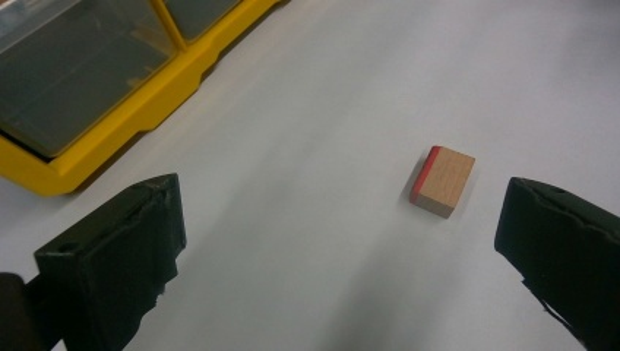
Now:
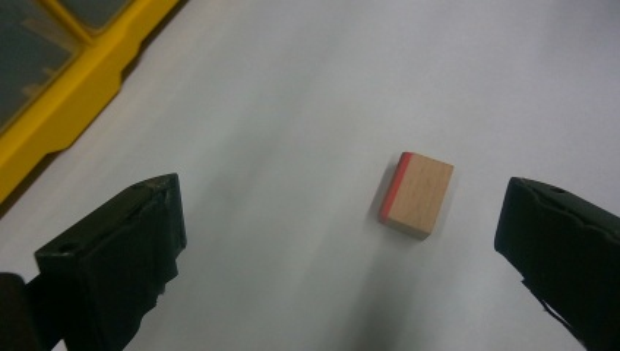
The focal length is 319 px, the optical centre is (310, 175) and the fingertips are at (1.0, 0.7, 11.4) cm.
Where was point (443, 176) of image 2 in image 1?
[466, 165]
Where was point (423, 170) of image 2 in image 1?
[449, 160]
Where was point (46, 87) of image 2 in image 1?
[146, 80]
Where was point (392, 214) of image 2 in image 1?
[422, 191]
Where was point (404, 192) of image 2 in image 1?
[433, 176]
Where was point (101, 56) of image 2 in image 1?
[190, 60]
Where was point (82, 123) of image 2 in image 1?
[167, 111]
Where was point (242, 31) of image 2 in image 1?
[302, 48]
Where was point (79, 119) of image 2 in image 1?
[165, 107]
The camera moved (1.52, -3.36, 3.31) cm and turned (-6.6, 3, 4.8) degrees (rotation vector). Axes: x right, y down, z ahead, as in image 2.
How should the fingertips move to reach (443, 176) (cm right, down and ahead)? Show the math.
In image 1: (466, 165)
Lens distortion: small
With the camera's turn undone = (466, 165) rotated by (6.6, -3, -4.8) degrees = (445, 116)
Disparity in y = 116 - 176 = -60 px
Pixels from centre = 116 - 175 = -59 px
Depth = (focal length × move down - pixels from centre × move ahead) / disparity = (319 × (-3.36) - (-59) × 3.31) / (-60) = (-1071.84 - (-195.29)) / (-60) = -876.55 / (-60) = 14.6 cm
Right of the camera = (x - centre x) × depth / focal length = (443 - 310) × 14.6 / 319 = 6.1 cm
Down from the camera = (y - centre y) × depth / focal length = (176 - 175) × 14.6 / 319 = 0.0 cm
From the fingertips = (right, down, depth) - fingertips = (6.1, 0.0, 14.6) - (1.0, 0.7, 11.4) = (5.1, -0.7, 3.2) cm
Between the fingers? no
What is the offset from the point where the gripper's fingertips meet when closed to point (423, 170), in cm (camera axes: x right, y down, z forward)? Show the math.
In image 1: (449, 160)
Lens distortion: small
With the camera's turn undone = (449, 160) rotated by (6.6, -3, -4.8) degrees = (428, 113)
Disparity in y = 113 - 170 = -57 px
Pixels from centre = 113 - 175 = -62 px
Depth = (focal length × move down - pixels from centre × move ahead) / disparity = (319 × (-3.36) - (-62) × 3.31) / (-57) = (-1071.84 - (-205.22)) / (-57) = -866.62 / (-57) = 15.2 cm
Right of the camera = (x - centre x) × depth / focal length = (423 - 310) × 15.2 / 319 = 5.4 cm
Down from the camera = (y - centre y) × depth / focal length = (170 - 175) × 15.2 / 319 = -0.2 cm
From the fingertips = (right, down, depth) - fingertips = (5.4, -0.2, 15.2) - (1.0, 0.7, 11.4) = (4.4, -0.9, 3.8) cm
Between the fingers? no
